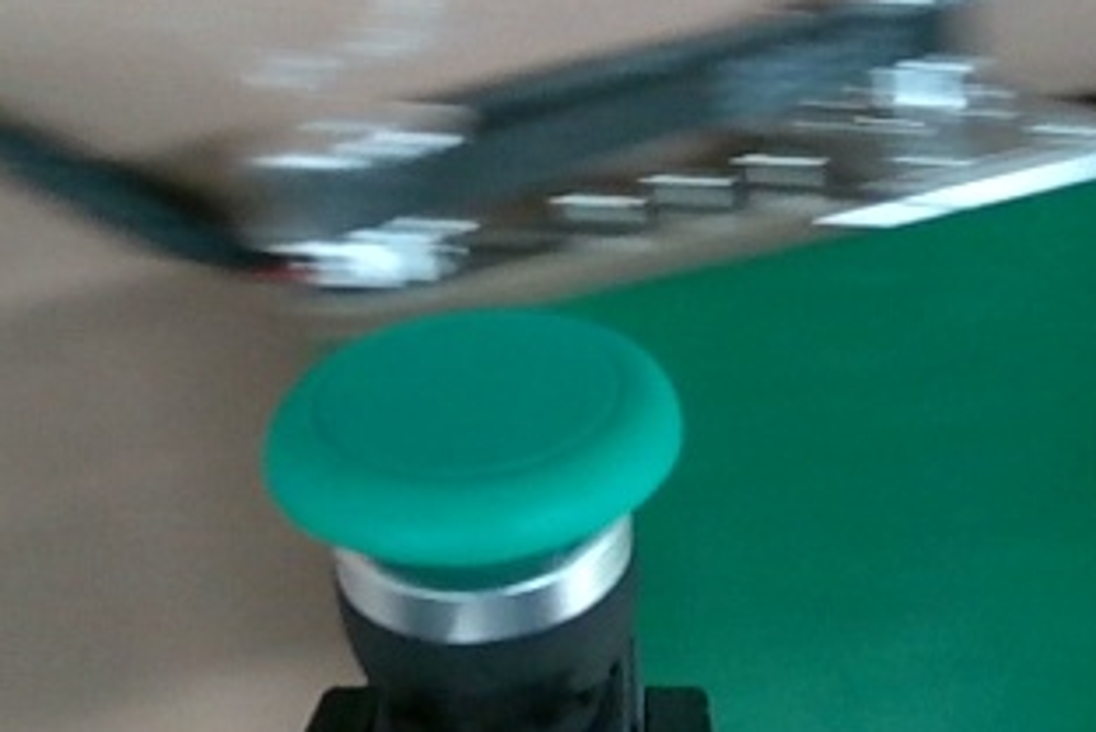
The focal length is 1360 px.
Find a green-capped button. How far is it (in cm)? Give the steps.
Location: (484, 439)
Edges: (267, 441), (677, 441)
Span in the image = 677 - 267 = 410 px
Real span ≈ 3.6 cm
Distance = focal length × real span / span in the image = 1360 × 3.6 / 410 = 11.9 cm
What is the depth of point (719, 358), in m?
0.205
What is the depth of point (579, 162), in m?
0.198
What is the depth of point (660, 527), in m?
0.212
